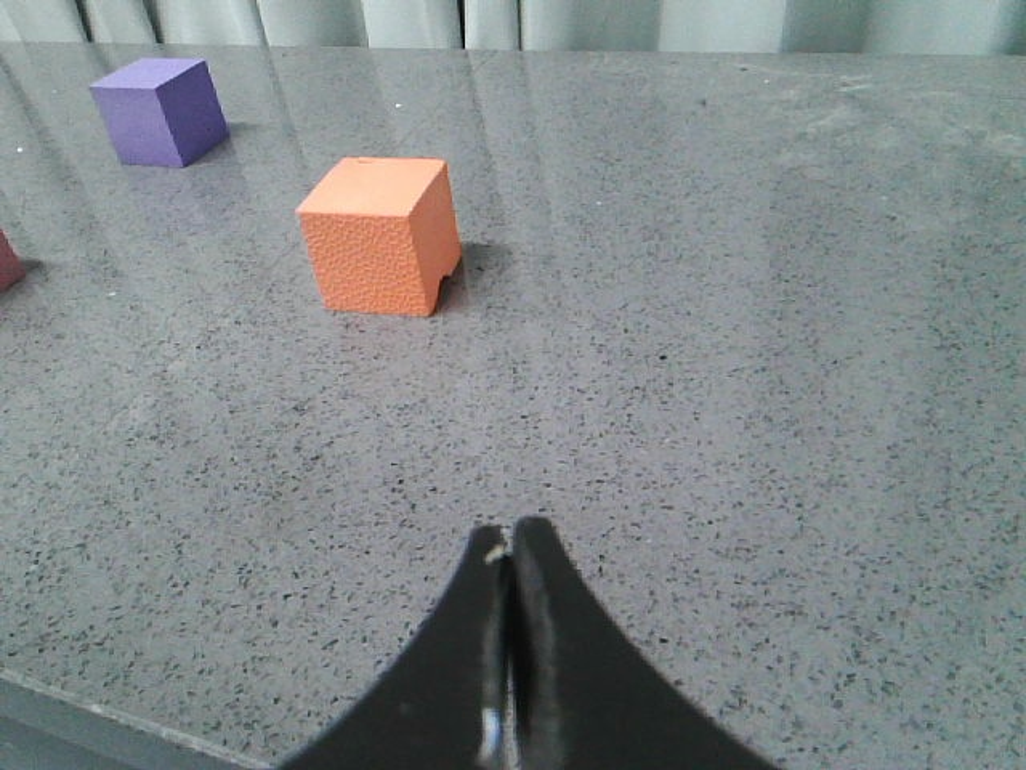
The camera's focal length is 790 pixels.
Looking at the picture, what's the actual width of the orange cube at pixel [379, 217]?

Around 85 mm.

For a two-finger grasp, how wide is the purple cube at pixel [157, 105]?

Around 83 mm.

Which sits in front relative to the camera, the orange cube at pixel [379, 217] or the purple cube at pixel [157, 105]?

The orange cube.

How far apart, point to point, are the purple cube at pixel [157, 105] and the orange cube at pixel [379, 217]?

Around 285 mm.

